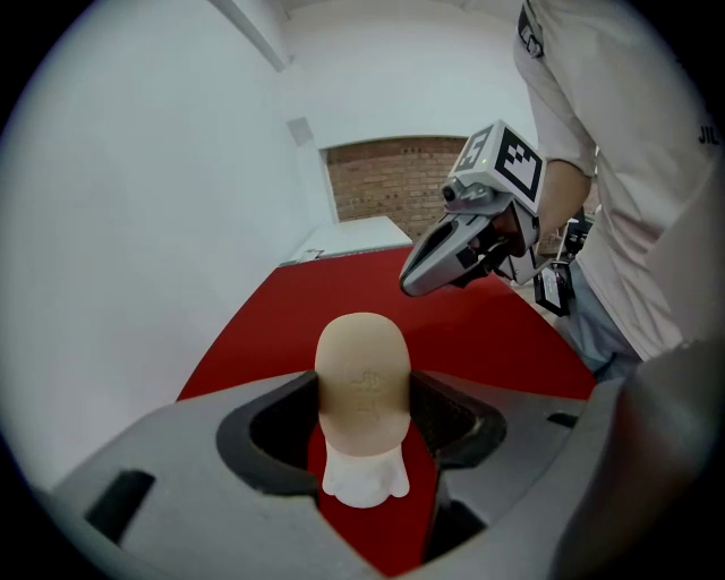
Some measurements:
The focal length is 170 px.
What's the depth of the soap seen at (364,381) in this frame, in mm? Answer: 83mm.
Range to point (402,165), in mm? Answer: 1441mm.
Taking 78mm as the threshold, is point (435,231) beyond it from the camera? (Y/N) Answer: Y.
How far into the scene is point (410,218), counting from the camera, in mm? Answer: 1717mm.
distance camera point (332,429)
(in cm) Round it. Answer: 9cm.
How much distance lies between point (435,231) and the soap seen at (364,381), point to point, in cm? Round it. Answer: 17cm.
